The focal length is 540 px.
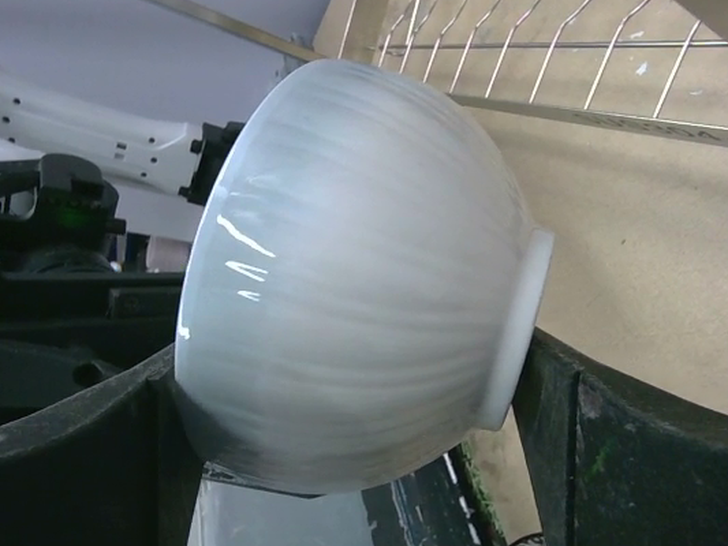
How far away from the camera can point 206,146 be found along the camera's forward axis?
507 mm

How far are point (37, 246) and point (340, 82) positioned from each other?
0.229 m

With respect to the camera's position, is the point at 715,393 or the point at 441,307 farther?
the point at 715,393

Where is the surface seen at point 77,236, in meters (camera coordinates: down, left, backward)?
(-0.019, 0.152, -0.281)

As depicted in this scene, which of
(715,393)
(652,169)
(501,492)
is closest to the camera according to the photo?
(715,393)

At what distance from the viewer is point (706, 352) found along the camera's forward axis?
239 mm

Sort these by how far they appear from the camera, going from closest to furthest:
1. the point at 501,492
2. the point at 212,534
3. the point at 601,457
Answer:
the point at 601,457 → the point at 501,492 → the point at 212,534

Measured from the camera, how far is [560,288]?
0.314 meters

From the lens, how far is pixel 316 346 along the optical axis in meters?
0.099

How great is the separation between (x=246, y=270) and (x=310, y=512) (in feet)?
1.591

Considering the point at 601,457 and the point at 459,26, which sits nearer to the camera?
the point at 601,457

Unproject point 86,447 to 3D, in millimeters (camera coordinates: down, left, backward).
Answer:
(24, 39, -75)

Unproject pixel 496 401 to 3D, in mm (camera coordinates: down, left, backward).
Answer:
(28, -29, -118)

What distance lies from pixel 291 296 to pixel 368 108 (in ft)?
0.133

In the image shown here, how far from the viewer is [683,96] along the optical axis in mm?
264

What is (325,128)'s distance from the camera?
4.05 inches

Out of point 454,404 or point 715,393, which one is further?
point 715,393

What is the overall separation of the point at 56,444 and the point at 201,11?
39.1cm

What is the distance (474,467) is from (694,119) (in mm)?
242

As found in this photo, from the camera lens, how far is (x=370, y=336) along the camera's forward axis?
0.332ft

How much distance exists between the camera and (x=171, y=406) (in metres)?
0.105

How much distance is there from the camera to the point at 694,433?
0.069 metres
